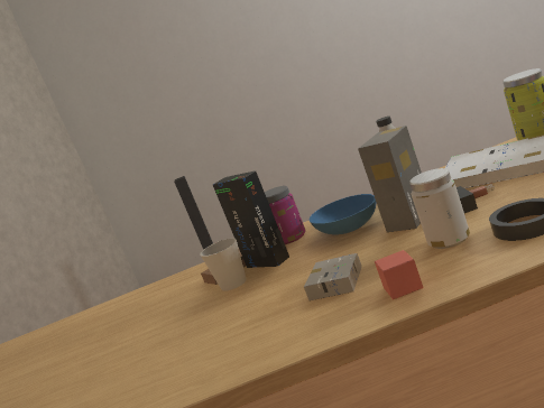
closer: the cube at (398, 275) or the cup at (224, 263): the cube
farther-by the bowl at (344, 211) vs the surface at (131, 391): 0.383 m
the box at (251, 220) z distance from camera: 1.119 m
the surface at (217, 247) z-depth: 1.143 m
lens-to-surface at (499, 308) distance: 2.424 m
